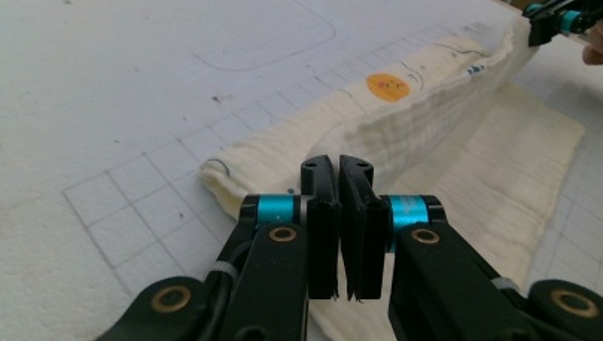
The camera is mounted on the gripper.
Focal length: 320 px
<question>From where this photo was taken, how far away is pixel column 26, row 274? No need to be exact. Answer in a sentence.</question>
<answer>Pixel column 26, row 274 lies at roughly 0.12 m from the camera.</answer>
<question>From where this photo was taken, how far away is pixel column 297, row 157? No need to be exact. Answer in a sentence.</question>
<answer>Pixel column 297, row 157 lies at roughly 0.19 m from the camera.</answer>
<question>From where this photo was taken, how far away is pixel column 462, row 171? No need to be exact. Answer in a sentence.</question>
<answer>Pixel column 462, row 171 lies at roughly 0.22 m from the camera.</answer>
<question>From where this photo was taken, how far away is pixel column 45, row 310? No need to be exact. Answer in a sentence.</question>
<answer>Pixel column 45, row 310 lies at roughly 0.11 m from the camera.</answer>
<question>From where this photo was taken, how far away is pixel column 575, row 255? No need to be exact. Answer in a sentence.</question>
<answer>Pixel column 575, row 255 lies at roughly 0.19 m from the camera.</answer>
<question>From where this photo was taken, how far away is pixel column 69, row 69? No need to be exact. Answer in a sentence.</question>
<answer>Pixel column 69, row 69 lies at roughly 0.20 m from the camera.</answer>
